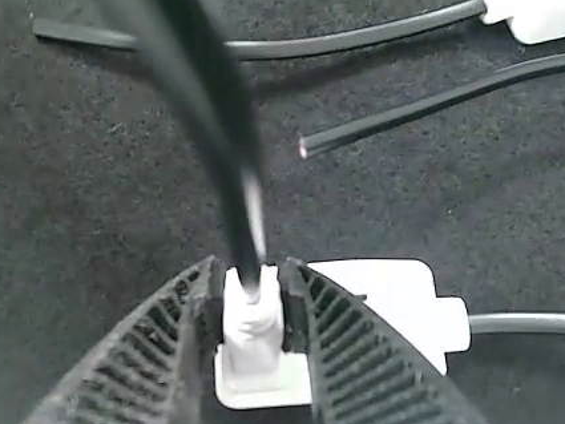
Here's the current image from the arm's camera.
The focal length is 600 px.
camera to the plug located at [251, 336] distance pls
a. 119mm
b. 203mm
a. 119mm
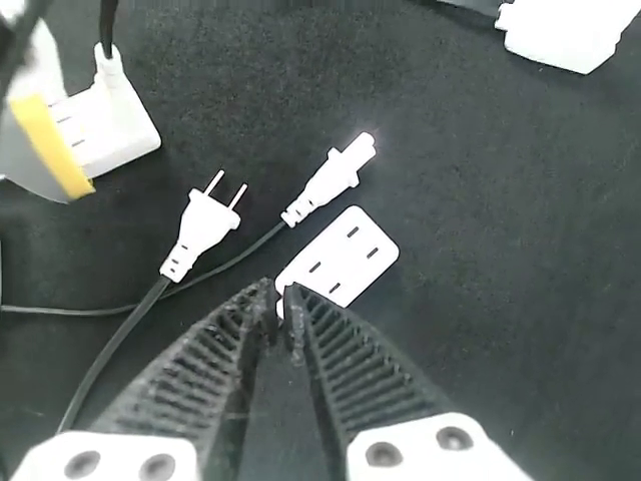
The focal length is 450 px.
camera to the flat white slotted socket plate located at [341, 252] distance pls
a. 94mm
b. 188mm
b. 188mm
